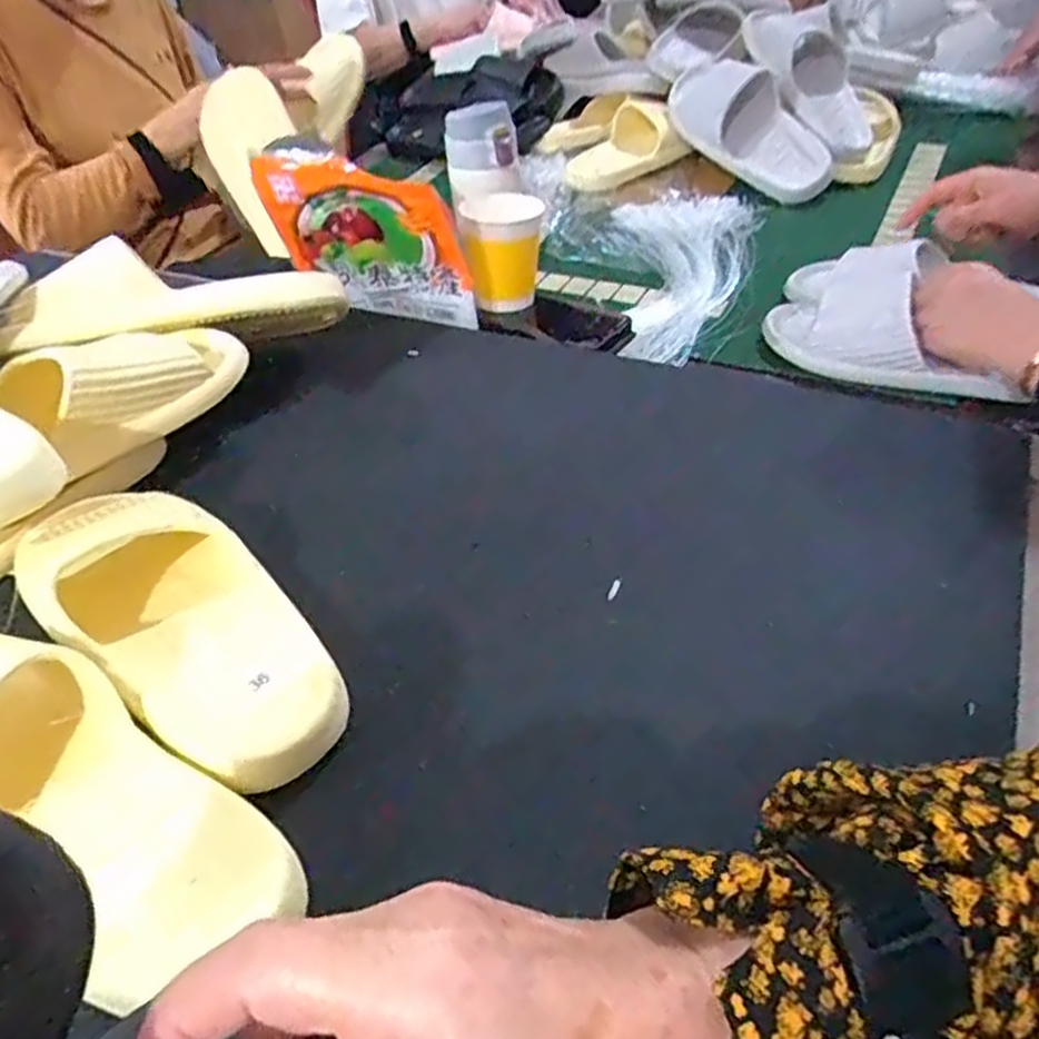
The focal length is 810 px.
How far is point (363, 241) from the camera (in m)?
0.658
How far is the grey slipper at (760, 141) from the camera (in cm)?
112.7
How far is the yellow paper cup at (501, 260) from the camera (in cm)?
72.2
